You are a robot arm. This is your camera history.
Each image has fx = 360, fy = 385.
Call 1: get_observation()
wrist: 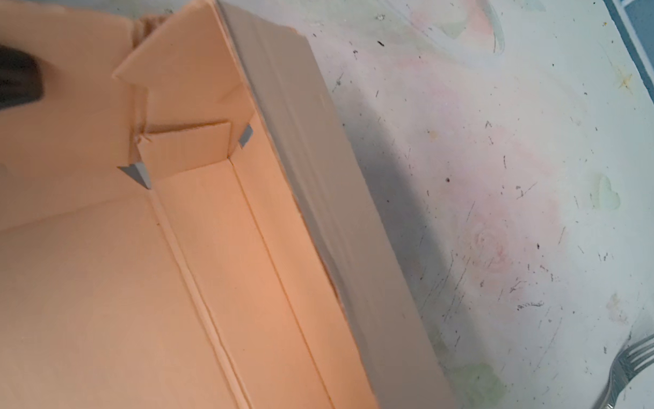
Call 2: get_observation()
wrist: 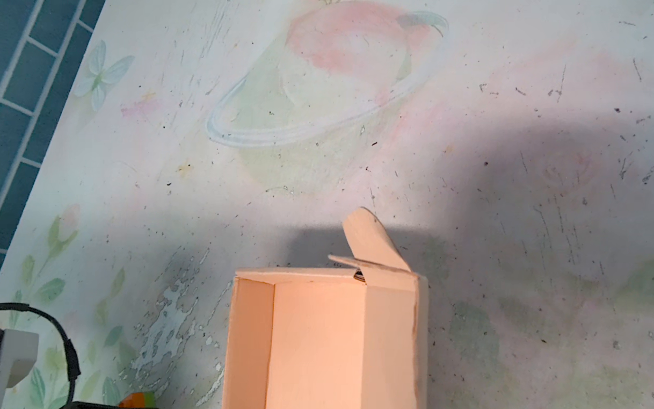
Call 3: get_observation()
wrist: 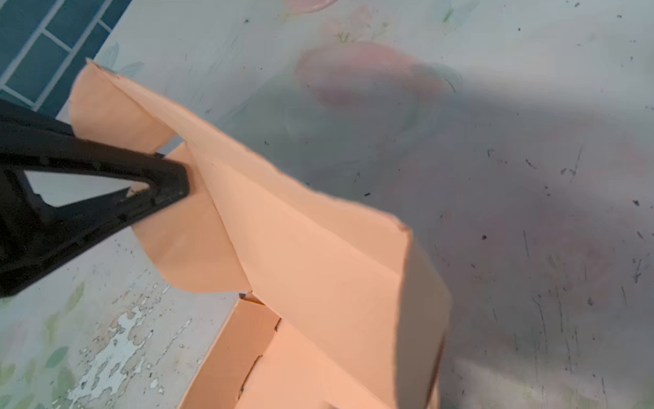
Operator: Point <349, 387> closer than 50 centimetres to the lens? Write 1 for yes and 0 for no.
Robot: 1
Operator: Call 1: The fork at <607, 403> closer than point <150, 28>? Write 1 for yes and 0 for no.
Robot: 0
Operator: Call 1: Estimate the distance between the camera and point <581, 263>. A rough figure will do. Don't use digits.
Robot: twenty-eight centimetres
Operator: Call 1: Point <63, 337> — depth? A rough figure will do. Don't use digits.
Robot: eighteen centimetres
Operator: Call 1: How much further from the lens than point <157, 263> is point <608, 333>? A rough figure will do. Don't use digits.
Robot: seven centimetres
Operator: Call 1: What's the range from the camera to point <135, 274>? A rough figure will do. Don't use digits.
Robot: nineteen centimetres
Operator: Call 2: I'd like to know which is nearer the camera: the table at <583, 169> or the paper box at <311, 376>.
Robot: the table
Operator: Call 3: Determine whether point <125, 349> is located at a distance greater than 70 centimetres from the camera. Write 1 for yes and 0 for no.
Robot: 0
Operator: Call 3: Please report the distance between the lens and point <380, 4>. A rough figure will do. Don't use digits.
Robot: thirty-nine centimetres
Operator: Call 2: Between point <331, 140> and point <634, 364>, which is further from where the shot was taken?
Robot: point <331, 140>
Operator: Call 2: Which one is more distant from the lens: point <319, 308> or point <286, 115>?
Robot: point <286, 115>
